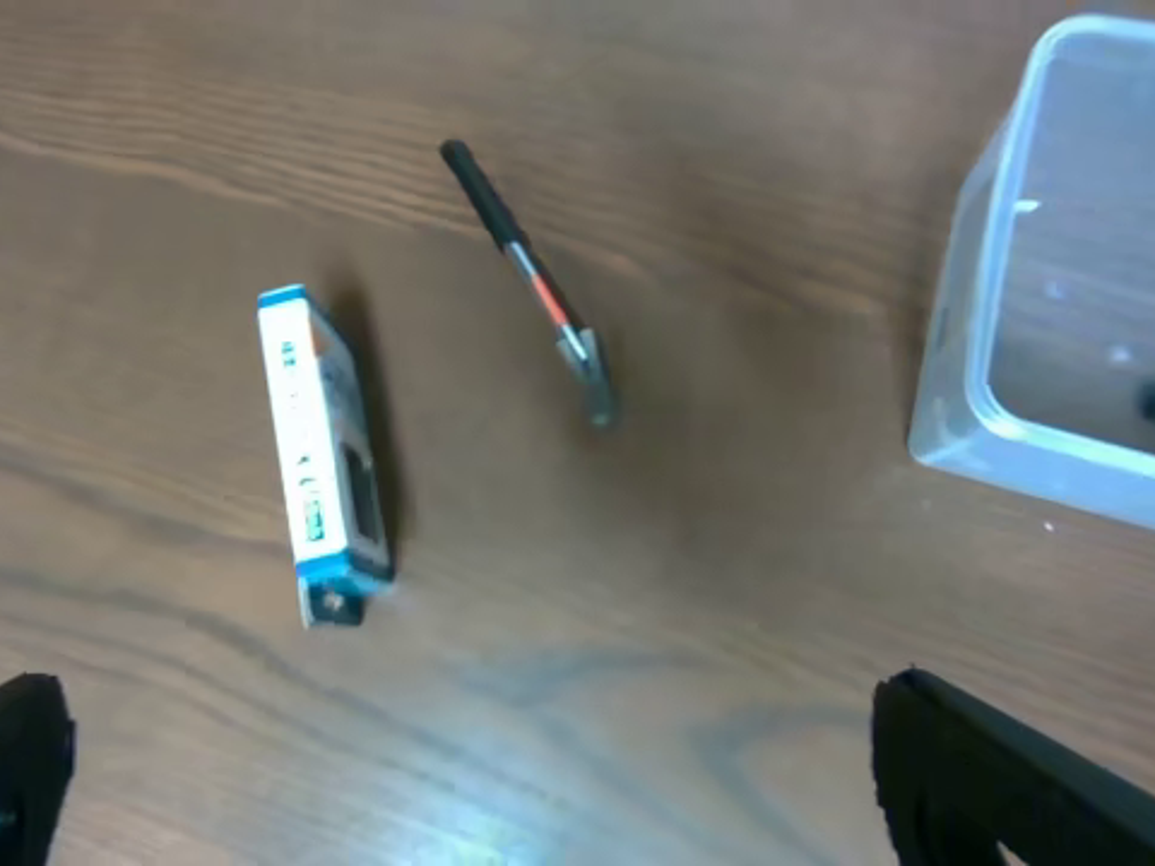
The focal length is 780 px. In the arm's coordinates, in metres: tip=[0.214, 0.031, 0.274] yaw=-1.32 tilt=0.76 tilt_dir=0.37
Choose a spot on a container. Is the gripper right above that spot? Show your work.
Container: pixel (1115, 316)
Where the gripper would land: (556, 684)
Gap right in the picture ≈ 0.278 m
Gap up in the picture ≈ 0.175 m
Picture right, in the arm's axes = (cos(yaw), sin(yaw)) = (cos(-1.32), sin(-1.32)) = (0.248, -0.969)
Picture up, in the arm's axes = (-sin(yaw), cos(yaw)) = (0.969, 0.248)
Move = gap right × picture right + gap up × picture up = 0.278 × (0.248, -0.969) + 0.175 × (0.969, 0.248) = (0.239, -0.226) m
Goal = tip + move = (0.214, 0.031) + (0.239, -0.226) = (0.453, -0.195) m
Length of the move = √(0.239² + (-0.226)²) = 0.329 m
Lined up (within 0.02 m)? 0.329 ≥ 0.02, so no
